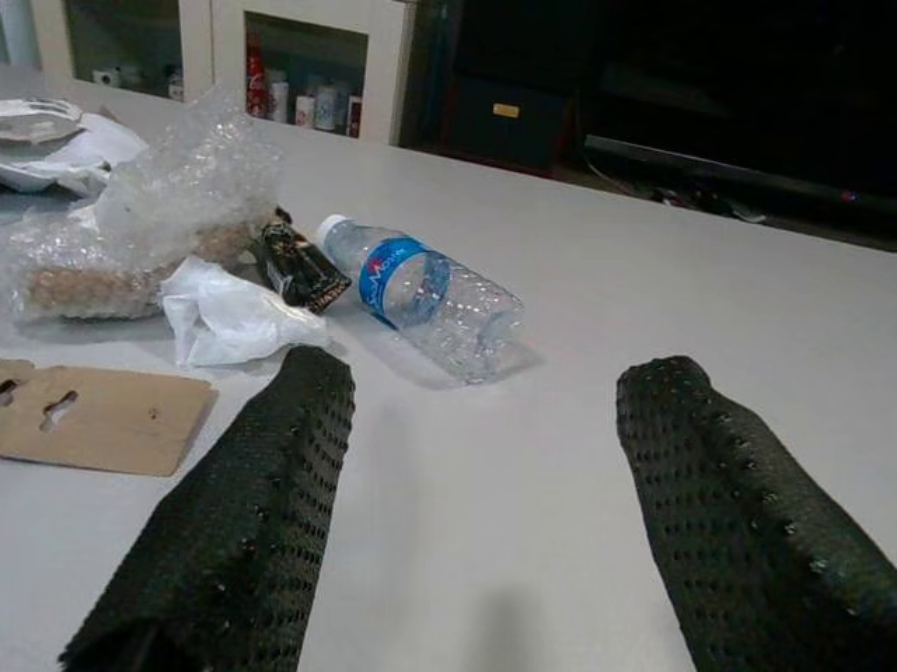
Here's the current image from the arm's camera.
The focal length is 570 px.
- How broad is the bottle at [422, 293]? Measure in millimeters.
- I'd put it at 52 mm.
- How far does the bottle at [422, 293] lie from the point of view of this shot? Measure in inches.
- That's 12.2 in.
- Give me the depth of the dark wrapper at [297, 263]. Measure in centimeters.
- I'd say 33.2 cm.
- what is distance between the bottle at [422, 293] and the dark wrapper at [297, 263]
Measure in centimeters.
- That's roughly 7.8 cm.
